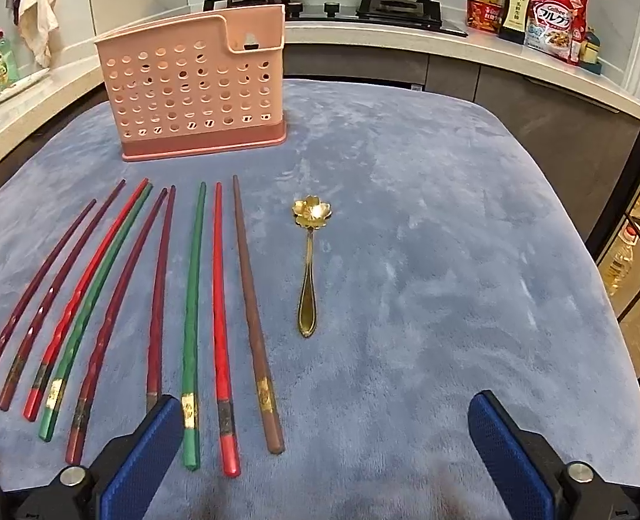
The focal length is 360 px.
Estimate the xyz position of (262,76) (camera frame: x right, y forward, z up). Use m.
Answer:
(-0.055, 0.317, 0.178)

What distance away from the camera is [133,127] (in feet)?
1.089

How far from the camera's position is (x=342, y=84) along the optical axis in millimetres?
526

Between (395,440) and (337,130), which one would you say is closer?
(395,440)

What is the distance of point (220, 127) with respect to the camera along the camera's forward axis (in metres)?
0.345

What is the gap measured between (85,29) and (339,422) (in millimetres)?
1060

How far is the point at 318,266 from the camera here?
244mm

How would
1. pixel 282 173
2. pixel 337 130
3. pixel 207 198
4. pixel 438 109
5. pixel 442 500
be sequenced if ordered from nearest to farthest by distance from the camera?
pixel 442 500 < pixel 207 198 < pixel 282 173 < pixel 337 130 < pixel 438 109

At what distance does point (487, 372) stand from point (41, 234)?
0.384 m

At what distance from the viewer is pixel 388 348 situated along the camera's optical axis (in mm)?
200

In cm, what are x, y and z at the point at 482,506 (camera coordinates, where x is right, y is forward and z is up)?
(7.9, 13.4, -11.7)

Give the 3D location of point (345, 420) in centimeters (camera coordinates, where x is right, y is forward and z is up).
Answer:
(1.3, 16.9, -8.0)

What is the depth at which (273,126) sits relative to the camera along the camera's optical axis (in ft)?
1.178

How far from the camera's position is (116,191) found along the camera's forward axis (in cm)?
30.9

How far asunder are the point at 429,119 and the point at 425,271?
0.278 m

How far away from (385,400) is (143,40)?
1.157ft

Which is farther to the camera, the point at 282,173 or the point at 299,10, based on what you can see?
the point at 299,10

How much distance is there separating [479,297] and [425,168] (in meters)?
0.161

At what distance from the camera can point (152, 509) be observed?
0.131 metres

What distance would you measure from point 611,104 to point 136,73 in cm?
98.8

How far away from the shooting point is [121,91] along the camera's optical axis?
30.2 cm

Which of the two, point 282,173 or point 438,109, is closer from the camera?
point 282,173

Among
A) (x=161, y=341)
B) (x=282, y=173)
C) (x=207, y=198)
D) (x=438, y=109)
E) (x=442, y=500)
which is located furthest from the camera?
(x=438, y=109)
